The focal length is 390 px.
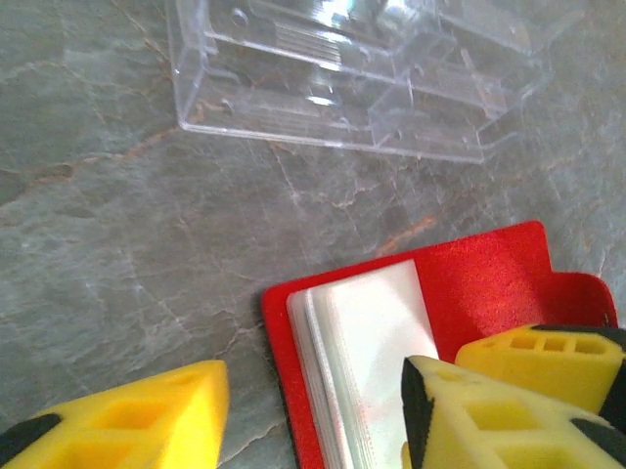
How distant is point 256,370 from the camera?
14.2cm

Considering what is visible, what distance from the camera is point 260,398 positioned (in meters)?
0.141

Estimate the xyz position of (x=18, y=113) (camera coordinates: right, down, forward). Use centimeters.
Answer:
(-9.0, -3.8, 11.9)

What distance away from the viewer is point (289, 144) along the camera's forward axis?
0.173 metres

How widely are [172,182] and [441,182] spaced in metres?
0.155

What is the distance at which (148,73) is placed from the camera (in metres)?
0.144

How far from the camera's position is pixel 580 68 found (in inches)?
15.76

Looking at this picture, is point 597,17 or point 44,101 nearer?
point 44,101

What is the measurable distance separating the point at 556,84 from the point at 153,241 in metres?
0.388

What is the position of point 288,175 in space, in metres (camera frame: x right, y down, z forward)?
(-0.009, -0.026, 0.169)

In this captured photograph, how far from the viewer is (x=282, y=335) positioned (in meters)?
0.145

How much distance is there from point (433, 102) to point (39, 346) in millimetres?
232

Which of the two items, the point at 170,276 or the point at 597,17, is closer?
the point at 170,276

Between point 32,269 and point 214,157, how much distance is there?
0.235ft

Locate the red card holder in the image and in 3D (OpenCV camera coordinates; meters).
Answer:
(479,282), at (0.091, 0.025, 0.204)

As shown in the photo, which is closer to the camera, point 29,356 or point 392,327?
point 29,356

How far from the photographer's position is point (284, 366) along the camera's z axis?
143mm

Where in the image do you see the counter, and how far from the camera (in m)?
[117, 225], 0.127 m

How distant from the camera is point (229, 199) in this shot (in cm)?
15.1
